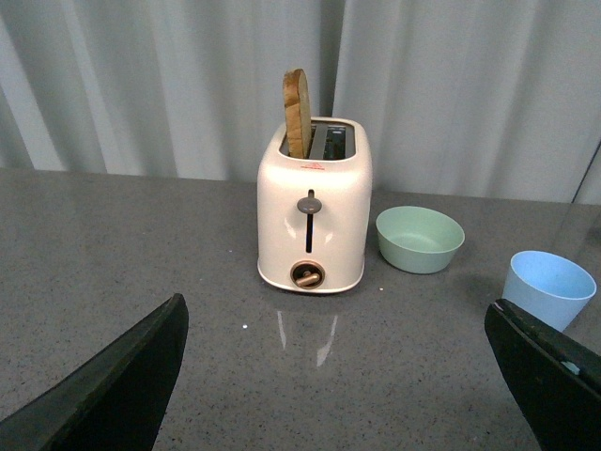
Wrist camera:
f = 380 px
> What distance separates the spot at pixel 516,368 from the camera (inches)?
3.4 inches
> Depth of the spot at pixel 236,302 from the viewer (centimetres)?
44.2 centimetres
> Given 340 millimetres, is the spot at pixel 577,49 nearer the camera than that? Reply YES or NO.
NO
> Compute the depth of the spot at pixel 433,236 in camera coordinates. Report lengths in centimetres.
54.8 centimetres
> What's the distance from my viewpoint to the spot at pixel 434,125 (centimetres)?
63.9 centimetres
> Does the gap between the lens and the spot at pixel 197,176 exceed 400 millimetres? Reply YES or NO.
YES
